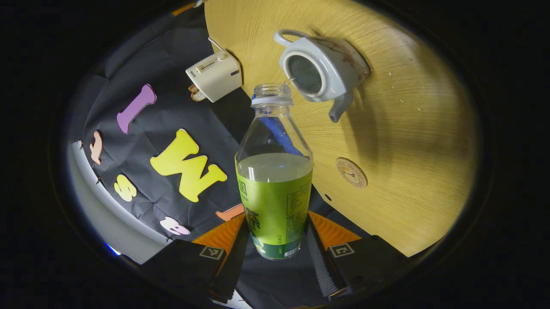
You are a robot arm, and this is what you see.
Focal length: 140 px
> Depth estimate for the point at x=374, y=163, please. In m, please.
0.195
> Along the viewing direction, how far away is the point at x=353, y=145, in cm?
21.9
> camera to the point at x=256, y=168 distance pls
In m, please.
0.082
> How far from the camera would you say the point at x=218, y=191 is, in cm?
63.8
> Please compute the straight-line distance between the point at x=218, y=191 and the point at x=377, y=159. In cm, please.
67.5
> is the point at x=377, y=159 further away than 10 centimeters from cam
yep
